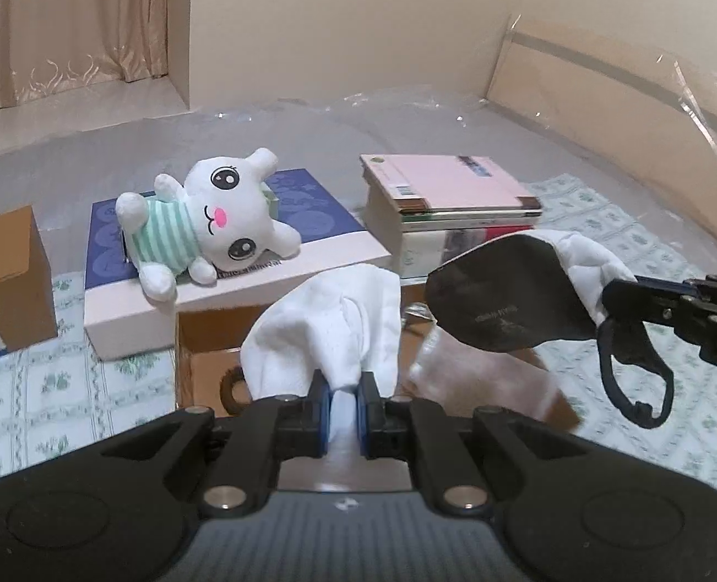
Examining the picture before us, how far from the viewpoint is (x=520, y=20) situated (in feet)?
4.336

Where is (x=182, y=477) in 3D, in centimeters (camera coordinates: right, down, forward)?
(-3.4, 3.7, 7.0)

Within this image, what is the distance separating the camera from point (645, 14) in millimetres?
895

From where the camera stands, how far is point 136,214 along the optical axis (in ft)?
1.115

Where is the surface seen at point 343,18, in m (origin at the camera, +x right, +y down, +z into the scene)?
(-0.040, -0.867, 1.100)

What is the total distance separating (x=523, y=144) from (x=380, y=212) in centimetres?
83.6

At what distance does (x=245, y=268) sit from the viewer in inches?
16.85

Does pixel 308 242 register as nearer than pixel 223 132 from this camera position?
Yes

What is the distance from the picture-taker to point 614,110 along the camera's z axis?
111.7 cm

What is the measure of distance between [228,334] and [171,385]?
80 millimetres

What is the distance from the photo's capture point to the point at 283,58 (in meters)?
1.096

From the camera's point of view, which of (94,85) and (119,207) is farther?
(94,85)

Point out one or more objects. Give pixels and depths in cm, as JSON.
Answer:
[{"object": "white cloth", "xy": [324, 328], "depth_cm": 14.6}, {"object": "white plush toy", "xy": [202, 223], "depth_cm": 37.6}, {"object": "bedsheet", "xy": [54, 388], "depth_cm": 33.6}, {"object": "open cardboard box", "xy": [208, 361], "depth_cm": 39.6}]

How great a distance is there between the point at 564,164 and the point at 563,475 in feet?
4.045

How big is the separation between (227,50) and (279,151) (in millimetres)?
483

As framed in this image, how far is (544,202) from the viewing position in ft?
2.717

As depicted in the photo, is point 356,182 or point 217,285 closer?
point 217,285

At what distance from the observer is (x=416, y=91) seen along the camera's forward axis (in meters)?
1.336
